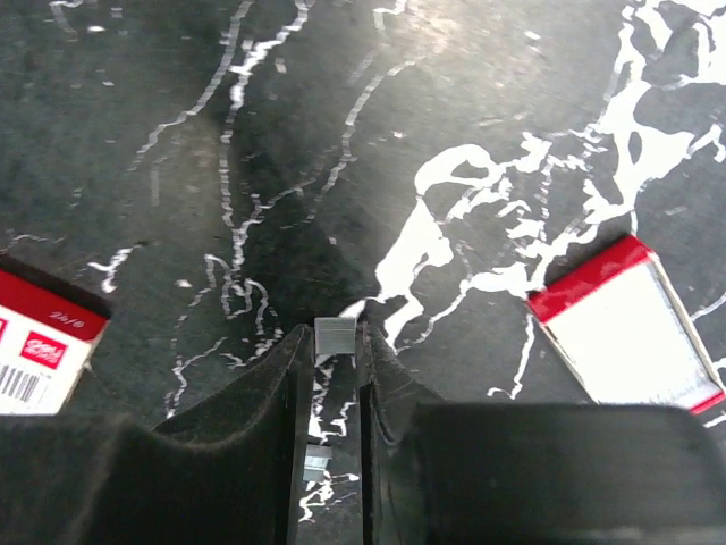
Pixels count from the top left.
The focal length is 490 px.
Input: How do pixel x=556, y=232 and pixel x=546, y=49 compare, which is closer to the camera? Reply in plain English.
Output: Pixel x=546, y=49.
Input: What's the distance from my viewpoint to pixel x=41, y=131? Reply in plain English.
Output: About 0.118m from the camera.
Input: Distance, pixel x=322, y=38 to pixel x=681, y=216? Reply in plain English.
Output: Somewhere around 0.114m.
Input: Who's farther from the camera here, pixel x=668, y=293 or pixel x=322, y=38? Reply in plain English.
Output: Probably pixel x=668, y=293.
